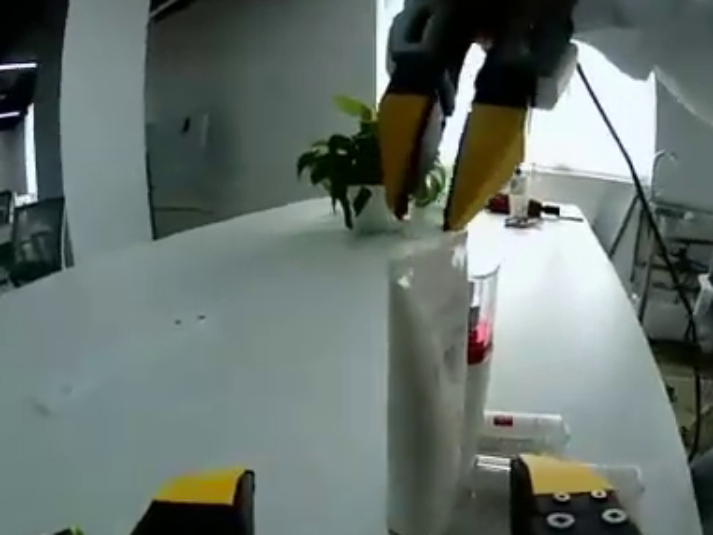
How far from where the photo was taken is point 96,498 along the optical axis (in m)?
0.212

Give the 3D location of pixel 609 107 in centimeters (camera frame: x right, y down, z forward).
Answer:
(147.7, -97.5, 185.5)

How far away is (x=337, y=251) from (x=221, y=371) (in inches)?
19.57

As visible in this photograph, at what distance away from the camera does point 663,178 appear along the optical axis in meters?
1.754

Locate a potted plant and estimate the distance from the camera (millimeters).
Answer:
(369, 171), 968 millimeters

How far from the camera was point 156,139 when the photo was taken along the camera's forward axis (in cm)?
322.1

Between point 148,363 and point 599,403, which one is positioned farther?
point 148,363

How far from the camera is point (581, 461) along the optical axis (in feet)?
0.805

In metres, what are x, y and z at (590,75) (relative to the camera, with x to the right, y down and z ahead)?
(1.372, -1.174, 1.858)

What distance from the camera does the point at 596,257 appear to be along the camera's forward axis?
795 millimetres

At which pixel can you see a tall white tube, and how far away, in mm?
(423, 395), 136 mm

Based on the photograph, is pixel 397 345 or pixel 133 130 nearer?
pixel 397 345

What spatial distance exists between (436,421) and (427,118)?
11.7 centimetres

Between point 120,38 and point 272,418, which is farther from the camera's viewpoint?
point 120,38

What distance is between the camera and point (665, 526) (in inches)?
6.34

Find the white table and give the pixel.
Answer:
[210, 358]

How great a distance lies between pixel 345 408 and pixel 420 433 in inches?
8.13

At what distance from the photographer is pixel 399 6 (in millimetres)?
2310

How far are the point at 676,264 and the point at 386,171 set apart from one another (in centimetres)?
223.4

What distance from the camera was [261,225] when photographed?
1.193 m

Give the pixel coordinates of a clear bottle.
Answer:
(478, 324)
